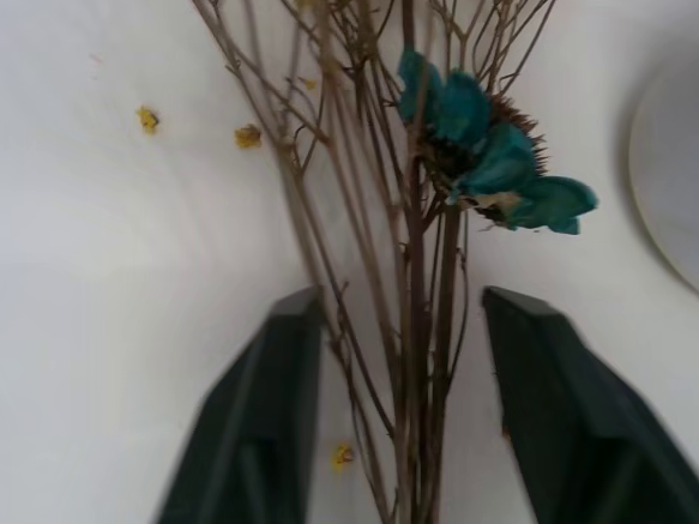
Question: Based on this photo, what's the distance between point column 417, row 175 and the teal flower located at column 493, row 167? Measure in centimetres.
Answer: 2.0 cm

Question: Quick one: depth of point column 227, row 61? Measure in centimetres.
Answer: 13.5 cm

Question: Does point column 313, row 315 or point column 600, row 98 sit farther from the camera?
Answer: Point column 600, row 98

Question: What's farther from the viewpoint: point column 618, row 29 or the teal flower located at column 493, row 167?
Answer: Point column 618, row 29

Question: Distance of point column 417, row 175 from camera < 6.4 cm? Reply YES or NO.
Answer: NO

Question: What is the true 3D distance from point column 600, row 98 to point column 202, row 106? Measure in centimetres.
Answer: 12.0 cm

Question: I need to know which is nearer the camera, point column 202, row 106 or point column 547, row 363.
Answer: Point column 547, row 363

